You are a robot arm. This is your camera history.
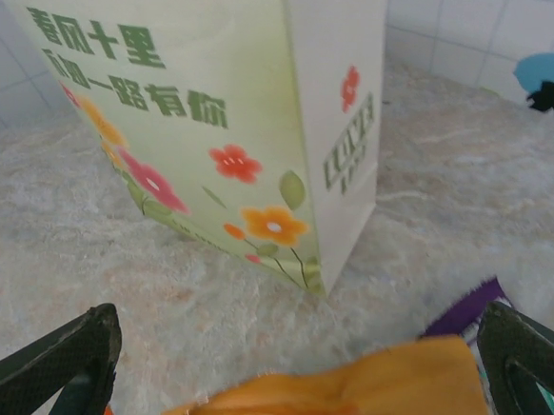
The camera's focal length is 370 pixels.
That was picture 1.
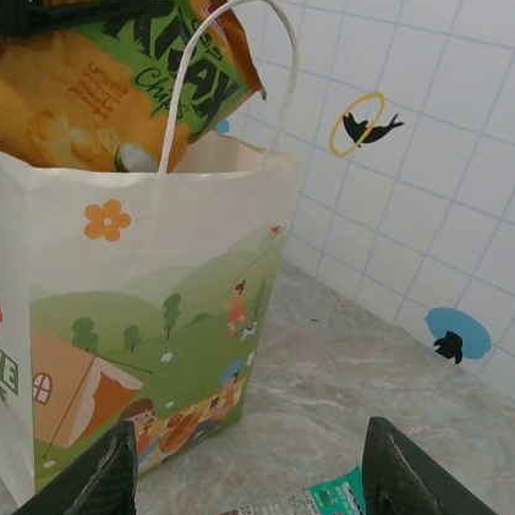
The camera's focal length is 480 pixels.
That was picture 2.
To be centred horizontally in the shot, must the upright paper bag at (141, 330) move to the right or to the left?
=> right
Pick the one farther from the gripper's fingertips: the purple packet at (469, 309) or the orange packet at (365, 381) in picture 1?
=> the purple packet
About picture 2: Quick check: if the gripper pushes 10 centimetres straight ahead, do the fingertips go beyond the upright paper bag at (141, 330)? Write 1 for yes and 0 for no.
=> 0
